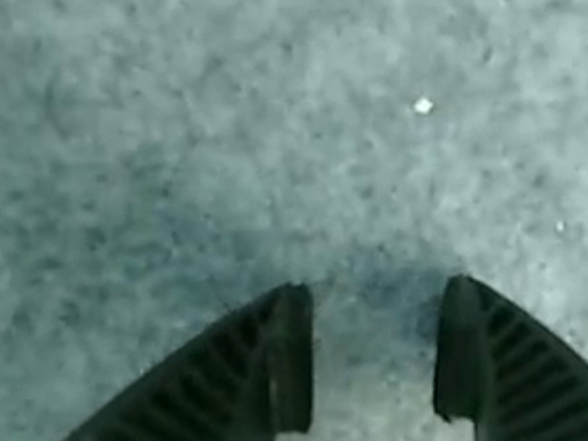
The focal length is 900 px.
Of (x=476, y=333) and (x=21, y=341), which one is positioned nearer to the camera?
(x=476, y=333)

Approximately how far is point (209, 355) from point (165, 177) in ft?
0.088

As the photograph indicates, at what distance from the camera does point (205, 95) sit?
0.118 meters

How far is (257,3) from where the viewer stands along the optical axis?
11.4 centimetres

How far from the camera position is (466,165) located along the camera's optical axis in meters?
0.117

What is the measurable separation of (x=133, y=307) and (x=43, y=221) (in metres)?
0.016

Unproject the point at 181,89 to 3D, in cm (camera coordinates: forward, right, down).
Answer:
(11.8, -1.4, -1.7)

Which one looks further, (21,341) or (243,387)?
(21,341)

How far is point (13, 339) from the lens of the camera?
5.04 inches

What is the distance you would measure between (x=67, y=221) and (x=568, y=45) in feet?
0.228

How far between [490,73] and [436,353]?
36mm

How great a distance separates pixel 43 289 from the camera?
0.413 ft

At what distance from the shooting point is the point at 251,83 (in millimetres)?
117

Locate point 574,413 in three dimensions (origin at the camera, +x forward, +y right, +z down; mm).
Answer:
(95, 29, 20)

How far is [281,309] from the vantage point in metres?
0.110

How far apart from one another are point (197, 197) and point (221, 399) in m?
0.030

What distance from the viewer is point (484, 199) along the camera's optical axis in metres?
0.118

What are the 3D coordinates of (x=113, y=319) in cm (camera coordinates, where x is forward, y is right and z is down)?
(12.6, -2.4, 1.3)

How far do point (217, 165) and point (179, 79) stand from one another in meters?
0.012

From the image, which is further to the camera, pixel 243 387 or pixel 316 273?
pixel 316 273

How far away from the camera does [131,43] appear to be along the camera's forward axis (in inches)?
4.59
